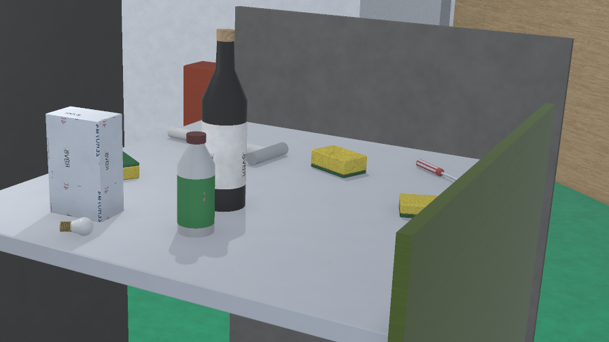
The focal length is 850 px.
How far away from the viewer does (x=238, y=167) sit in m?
1.430

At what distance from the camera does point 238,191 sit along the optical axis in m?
1.443

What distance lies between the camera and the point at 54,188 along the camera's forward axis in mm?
1387

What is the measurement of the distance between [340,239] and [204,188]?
0.227 meters

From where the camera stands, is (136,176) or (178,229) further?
(136,176)

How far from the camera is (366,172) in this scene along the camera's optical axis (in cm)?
168.8

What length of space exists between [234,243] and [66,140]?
1.038 ft

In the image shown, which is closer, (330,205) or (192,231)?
(192,231)

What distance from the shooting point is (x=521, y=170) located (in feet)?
5.001

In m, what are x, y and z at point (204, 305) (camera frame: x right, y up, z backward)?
(-0.136, -0.182, -1.160)

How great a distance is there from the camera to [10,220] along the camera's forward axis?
1.359m

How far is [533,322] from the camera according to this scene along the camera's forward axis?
1.986m

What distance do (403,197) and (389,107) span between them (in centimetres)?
57.6

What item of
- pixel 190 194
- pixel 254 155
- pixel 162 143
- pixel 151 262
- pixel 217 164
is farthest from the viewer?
pixel 162 143

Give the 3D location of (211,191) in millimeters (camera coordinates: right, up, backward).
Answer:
(-143, -31, -1317)

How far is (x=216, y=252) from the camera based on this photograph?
1.268m

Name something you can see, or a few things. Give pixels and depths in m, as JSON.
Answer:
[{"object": "bulb", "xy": [77, 226], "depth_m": 1.296}, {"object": "sponge", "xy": [338, 161], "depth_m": 1.652}, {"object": "bottle", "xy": [196, 188], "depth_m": 1.300}, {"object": "box", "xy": [85, 163], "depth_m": 1.350}]

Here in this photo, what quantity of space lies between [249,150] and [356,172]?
0.778ft
